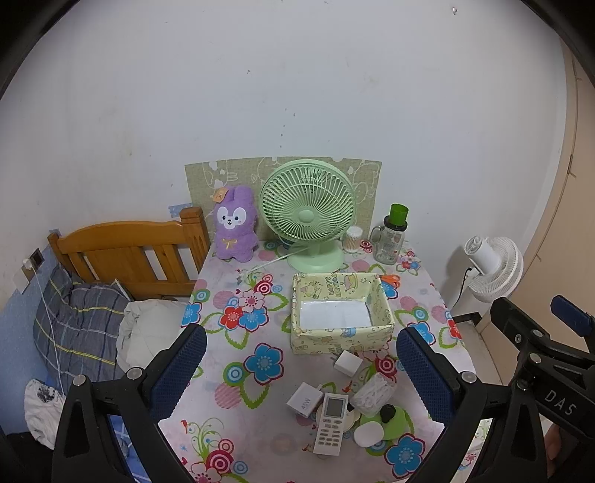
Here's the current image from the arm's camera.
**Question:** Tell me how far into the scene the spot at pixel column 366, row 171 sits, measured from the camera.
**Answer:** About 25.3 in.

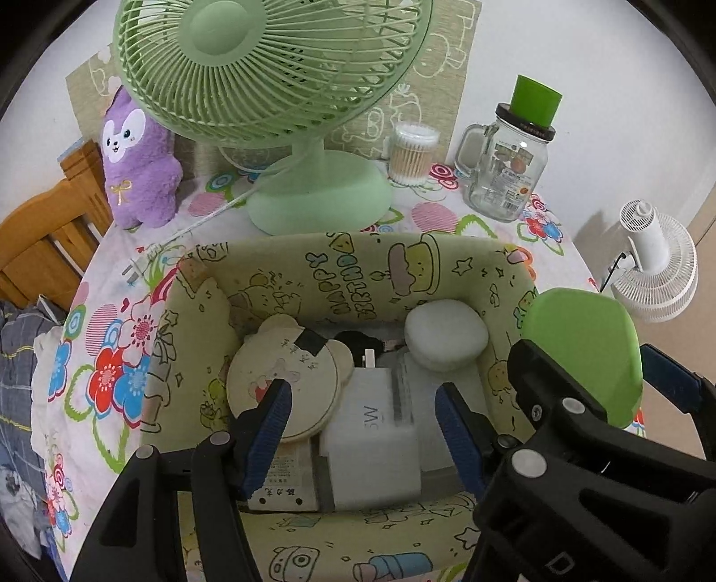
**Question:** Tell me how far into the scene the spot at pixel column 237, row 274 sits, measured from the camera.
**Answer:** About 5.8 in.

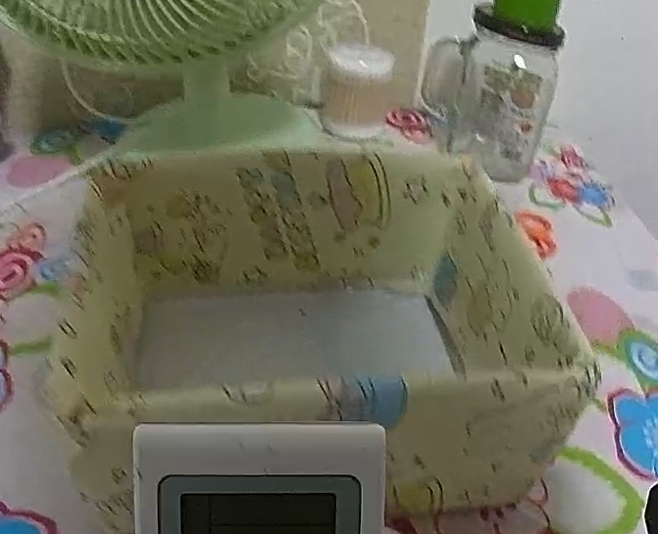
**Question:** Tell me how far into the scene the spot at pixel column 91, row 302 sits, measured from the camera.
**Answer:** About 8.8 in.

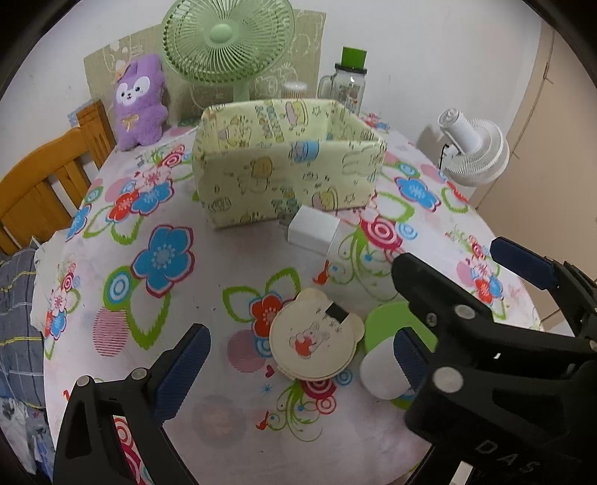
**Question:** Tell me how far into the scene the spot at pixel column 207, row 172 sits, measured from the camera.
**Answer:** About 7.0 in.

